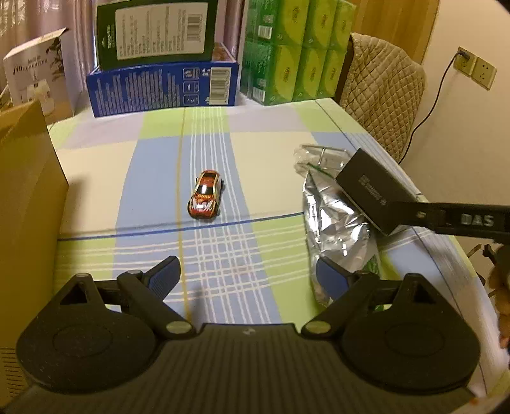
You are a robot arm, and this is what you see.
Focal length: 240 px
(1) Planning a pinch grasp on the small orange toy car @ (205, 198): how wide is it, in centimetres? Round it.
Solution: 3cm
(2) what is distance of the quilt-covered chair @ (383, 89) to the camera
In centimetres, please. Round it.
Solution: 61cm
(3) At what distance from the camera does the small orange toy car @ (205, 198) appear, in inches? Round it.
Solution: 10in
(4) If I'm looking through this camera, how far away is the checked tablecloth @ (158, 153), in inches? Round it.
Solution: 12in
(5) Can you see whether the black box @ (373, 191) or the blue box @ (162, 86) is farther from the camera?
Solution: The blue box
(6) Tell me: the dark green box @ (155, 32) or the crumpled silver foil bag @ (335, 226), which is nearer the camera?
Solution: The crumpled silver foil bag
